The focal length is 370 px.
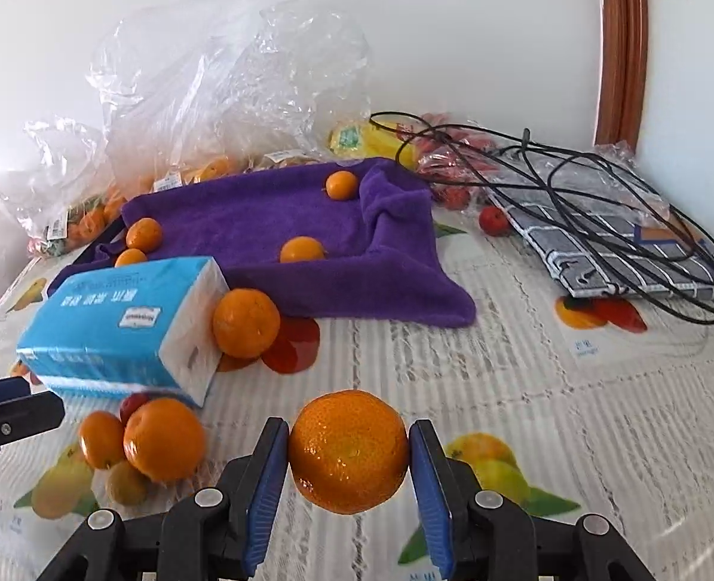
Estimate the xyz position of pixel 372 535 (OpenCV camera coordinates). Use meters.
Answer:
(0.007, 0.106, 0.134)

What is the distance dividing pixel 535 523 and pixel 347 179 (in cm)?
36.0

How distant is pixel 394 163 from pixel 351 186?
0.169 ft

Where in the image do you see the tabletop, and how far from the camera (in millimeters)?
(550, 382), 188 millimeters

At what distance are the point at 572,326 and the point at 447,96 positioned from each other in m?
0.400

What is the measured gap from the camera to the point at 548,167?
363 millimetres

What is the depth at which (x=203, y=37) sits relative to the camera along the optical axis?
31.7 cm

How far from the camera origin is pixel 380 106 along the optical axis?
48.9 centimetres

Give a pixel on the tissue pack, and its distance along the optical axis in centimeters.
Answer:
(121, 318), 18.3 centimeters

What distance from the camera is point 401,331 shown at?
0.766ft

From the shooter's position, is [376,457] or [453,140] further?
[453,140]

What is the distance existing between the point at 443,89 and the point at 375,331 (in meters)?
0.411

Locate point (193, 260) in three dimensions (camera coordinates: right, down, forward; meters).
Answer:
(-0.106, -0.022, 0.222)

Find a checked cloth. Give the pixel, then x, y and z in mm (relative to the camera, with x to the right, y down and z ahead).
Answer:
(610, 227), at (253, -72, 302)

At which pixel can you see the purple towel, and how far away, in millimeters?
(253, 227), 370 millimeters

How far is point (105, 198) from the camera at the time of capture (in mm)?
451

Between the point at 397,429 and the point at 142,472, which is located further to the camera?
the point at 142,472

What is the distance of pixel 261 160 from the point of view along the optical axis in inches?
17.15

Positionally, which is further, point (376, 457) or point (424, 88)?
point (424, 88)

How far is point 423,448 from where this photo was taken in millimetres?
94

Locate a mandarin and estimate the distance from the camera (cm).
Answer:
[246, 322], 20.9 cm

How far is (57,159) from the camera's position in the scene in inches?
12.84
